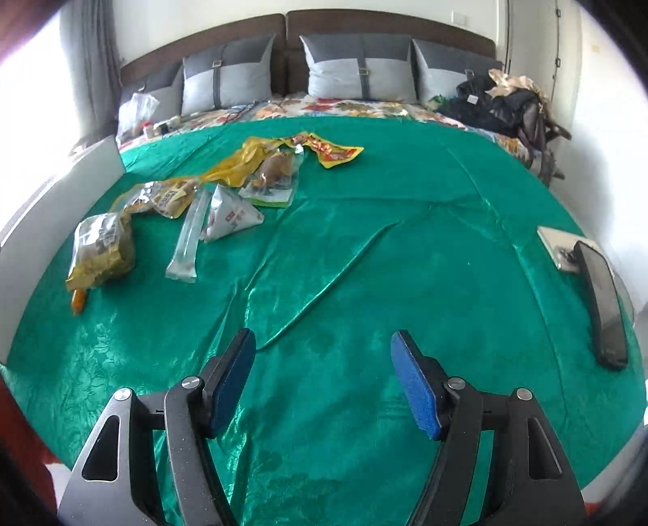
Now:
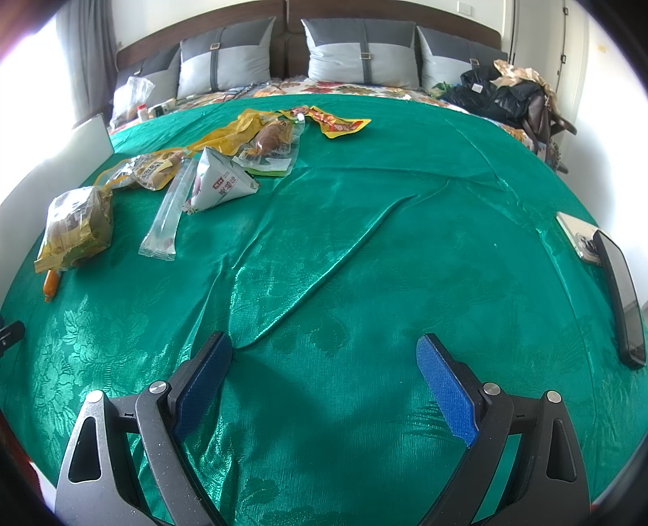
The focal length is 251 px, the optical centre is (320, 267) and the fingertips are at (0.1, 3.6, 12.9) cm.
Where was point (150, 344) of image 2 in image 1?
[179, 351]
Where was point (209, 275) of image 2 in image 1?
[226, 295]
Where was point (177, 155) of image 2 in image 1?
[190, 184]
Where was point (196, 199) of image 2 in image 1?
[211, 229]
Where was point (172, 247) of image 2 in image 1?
[193, 271]
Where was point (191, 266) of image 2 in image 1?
[210, 287]
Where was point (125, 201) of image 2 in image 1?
[144, 226]
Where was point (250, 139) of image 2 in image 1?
[255, 170]
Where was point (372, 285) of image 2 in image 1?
[357, 302]
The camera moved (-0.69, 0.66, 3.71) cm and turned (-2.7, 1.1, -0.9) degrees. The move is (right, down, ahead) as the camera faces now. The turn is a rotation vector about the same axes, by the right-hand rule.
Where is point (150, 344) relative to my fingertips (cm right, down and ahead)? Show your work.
Match in image 1: (179, 351)
Lens distortion: too large to triangulate
Depth by eye: about 11.3 cm
Right of the camera: about -9.6 cm
Down from the camera: about 4.4 cm
From the fingertips = (right, down, depth) - fingertips = (-9.6, 4.4, 11.3) - (0.1, 3.6, 12.9) = (-9.7, 0.8, -1.6) cm
Is that point where the fingertips would close? no
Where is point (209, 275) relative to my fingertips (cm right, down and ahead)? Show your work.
Match in image 1: (226, 295)
Lens distortion: too large to triangulate
Depth by eye: about 14.3 cm
Right of the camera: about -6.8 cm
Down from the camera: about 0.5 cm
From the fingertips = (right, down, depth) - fingertips = (-6.8, 0.5, 14.3) - (0.1, 3.6, 12.9) = (-6.9, -3.1, 1.4) cm
Is that point where the fingertips would close? no
